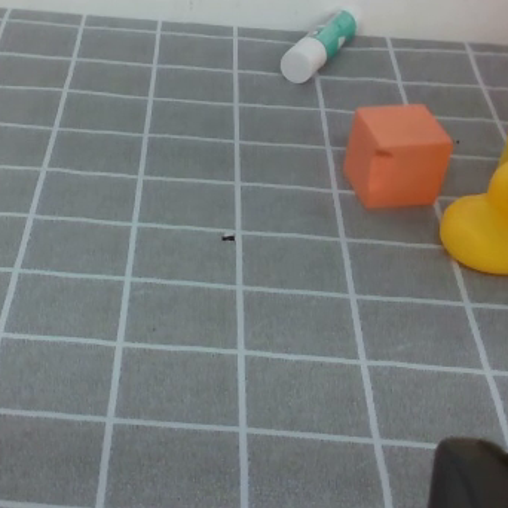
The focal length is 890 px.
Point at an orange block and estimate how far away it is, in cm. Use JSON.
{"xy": [397, 153], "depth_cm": 42.4}
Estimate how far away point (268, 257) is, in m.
0.415
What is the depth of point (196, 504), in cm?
31.1
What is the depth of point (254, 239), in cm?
42.4
